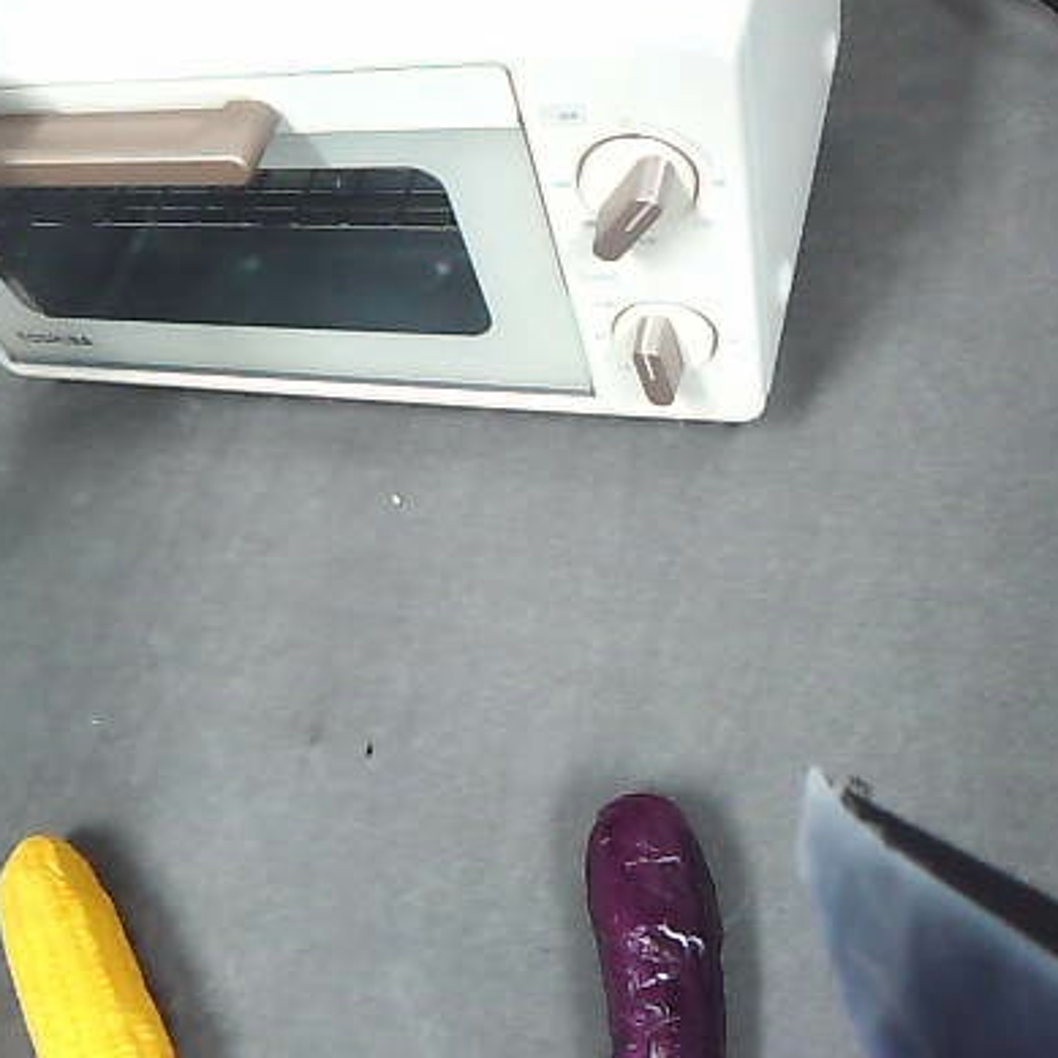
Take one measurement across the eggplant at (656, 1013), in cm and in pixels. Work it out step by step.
Real size ≈ 3.5 cm
Opposite edges: (610, 1019), (723, 1005)
Size in the image = sqrt((723 - 610)^2 + (1019 - 1005)^2) = 114 px
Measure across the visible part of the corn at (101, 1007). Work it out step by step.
Real size ≈ 4.2 cm
Opposite edges: (27, 1029), (150, 994)
Size in the image = sqrt((150 - 27)^2 + (1029 - 994)^2) = 128 px
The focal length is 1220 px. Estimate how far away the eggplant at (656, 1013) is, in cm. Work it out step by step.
Depth = focal length * real size / size in the image = 1220 * 3.5 / 114 = 37.5 cm
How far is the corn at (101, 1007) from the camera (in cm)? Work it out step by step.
Depth = focal length * real size / size in the image = 1220 * 4.2 / 128 = 40.0 cm
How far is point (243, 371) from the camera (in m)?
0.546
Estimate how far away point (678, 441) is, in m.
0.504
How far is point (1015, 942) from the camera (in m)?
0.096
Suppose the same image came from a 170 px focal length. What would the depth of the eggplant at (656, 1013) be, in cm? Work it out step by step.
Depth = focal length * real size / size in the image = 170 * 3.5 / 114 = 5.2 cm
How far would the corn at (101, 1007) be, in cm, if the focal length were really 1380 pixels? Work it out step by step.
Depth = focal length * real size / size in the image = 1380 * 4.2 / 128 = 45.3 cm
